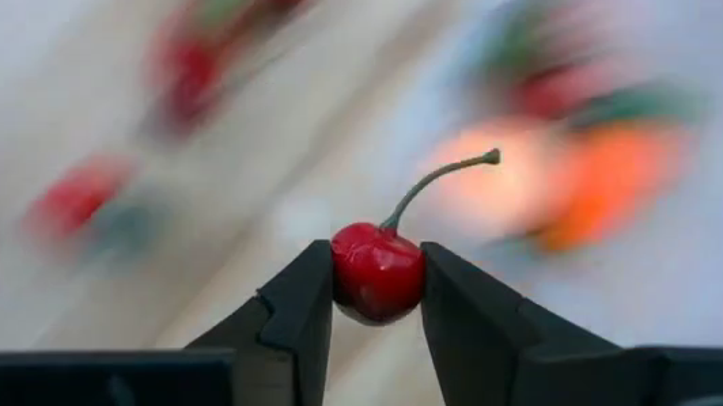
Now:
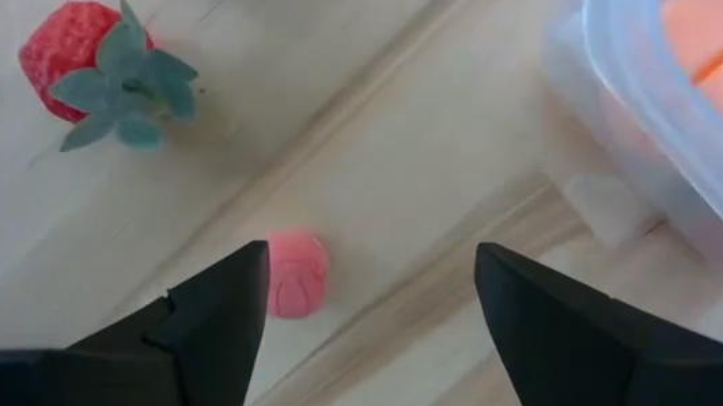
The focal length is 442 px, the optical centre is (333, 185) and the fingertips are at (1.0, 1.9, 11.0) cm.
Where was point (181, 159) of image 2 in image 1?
[152, 269]
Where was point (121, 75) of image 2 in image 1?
[113, 212]
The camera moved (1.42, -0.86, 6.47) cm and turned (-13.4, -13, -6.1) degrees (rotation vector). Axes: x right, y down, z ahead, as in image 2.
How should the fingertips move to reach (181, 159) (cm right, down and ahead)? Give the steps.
Same point in image 1: (152, 269)
Lens distortion: small
Corrected for the turn = (152, 269) rotated by (13.4, 13, 6.1) degrees = (261, 149)
Disparity in x = 261 - 181 = 80 px
Pixels from centre = 261 - 333 = -72 px
Depth = (focal length * move right - pixels from centre * move ahead) / disparity = (442 * 1.42 - (-72) * 6.47) / 80 = (627.64 - (-465.84)) / 80 = 1093.48 / 80 = 13.7 cm
Right of the camera = (x - centre x) * depth / focal length = (181 - 333) * 13.7 / 442 = -4.7 cm
Down from the camera = (y - centre y) * depth / focal length = (159 - 185) * 13.7 / 442 = -0.8 cm
Offset = (right, down, depth) - fingertips = (-4.7, -0.8, 13.7) - (1.0, 1.9, 11.0) = (-5.7, -2.7, 2.7) cm
Would closing now pinch that exact spot? no
